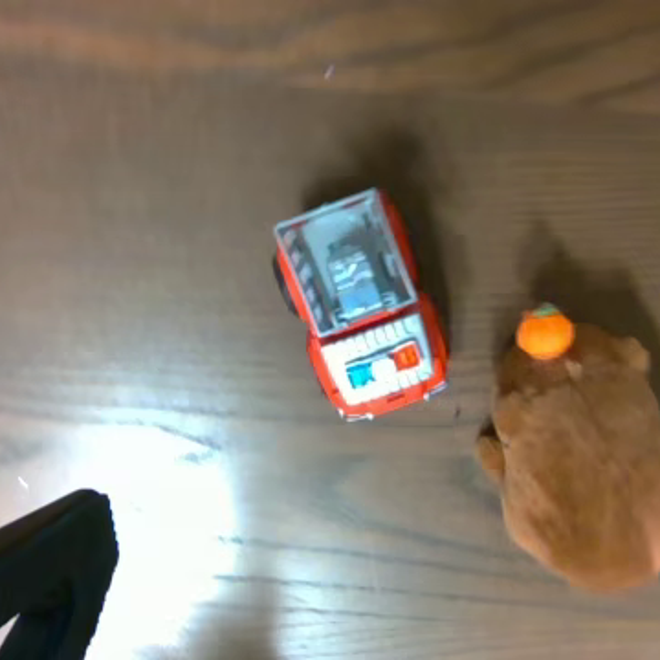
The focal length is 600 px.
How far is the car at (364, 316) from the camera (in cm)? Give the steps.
Real span ≈ 8.4 cm
Edges: (322, 208), (400, 408)
Span in pixels = √((400 − 322)² + (408 − 208)²) = 215 px
Distance from the camera = focal length × real span / span in pixels = 600 × 8.4 / 215 = 23.4 cm
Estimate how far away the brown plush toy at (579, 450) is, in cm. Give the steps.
Real span ≈ 11.9 cm
Edges: (531, 312), (628, 587)
Span in pixels = √((628 − 531)² + (587 − 312)²) = 292 px
Distance from the camera = focal length × real span / span in pixels = 600 × 11.9 / 292 = 24.5 cm
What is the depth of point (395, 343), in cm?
22.5
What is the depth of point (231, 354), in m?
0.29
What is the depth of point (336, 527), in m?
0.31
